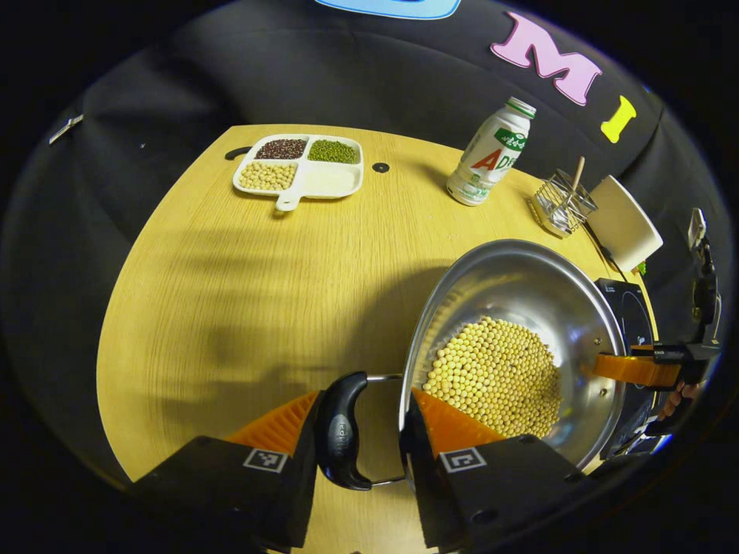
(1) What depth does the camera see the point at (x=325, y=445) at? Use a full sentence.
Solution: The point at (x=325, y=445) appears at a camera distance of 8.7 centimetres.
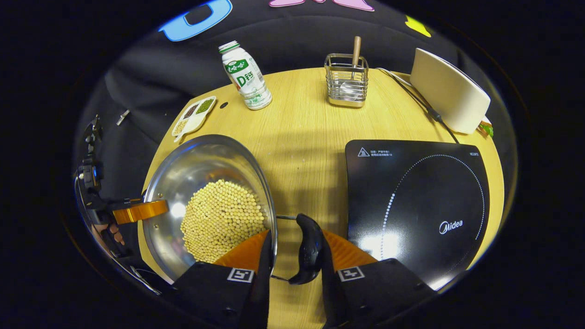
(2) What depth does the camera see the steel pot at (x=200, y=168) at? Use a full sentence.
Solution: The steel pot at (x=200, y=168) appears at a camera distance of 22.0 centimetres.
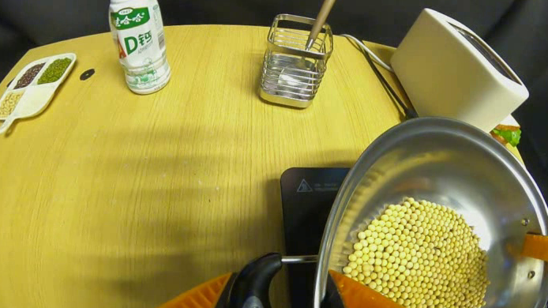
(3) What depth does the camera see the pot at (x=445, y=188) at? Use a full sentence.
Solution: The pot at (x=445, y=188) appears at a camera distance of 22.0 centimetres.
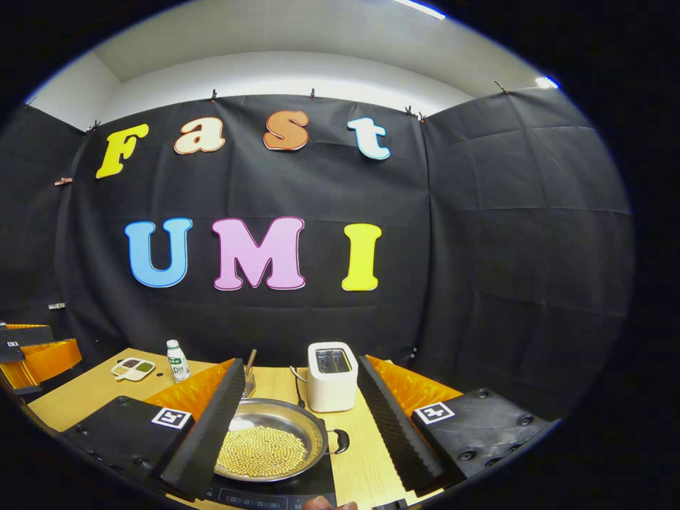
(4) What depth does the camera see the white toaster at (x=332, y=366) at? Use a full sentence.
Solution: The white toaster at (x=332, y=366) appears at a camera distance of 52.5 centimetres.
